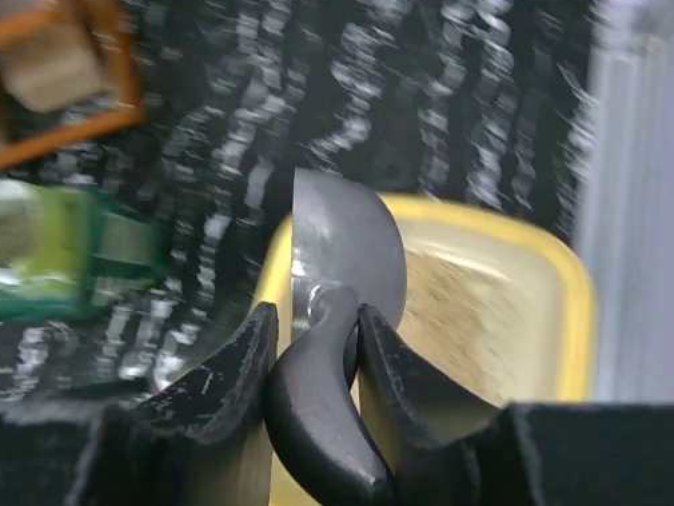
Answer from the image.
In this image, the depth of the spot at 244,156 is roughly 60.9 cm.
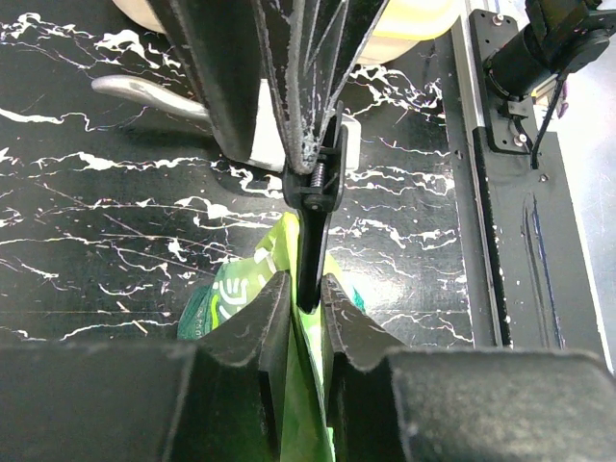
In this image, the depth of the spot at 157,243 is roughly 31.7 cm.
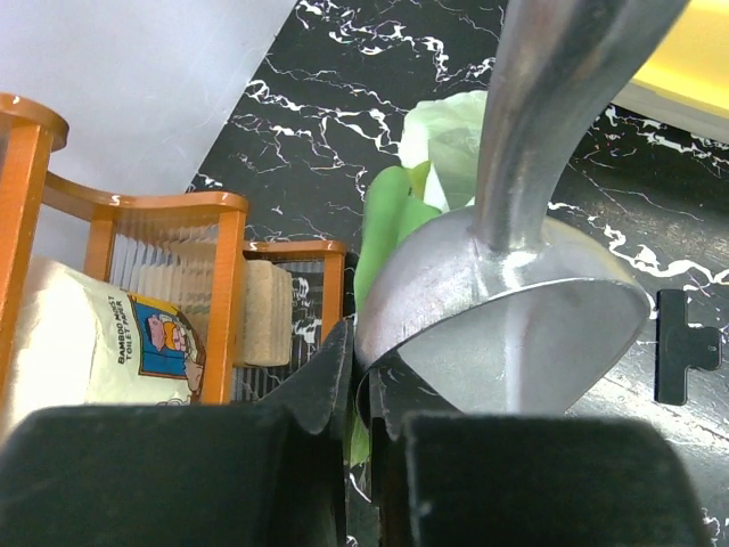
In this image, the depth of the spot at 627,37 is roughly 4.5 cm.
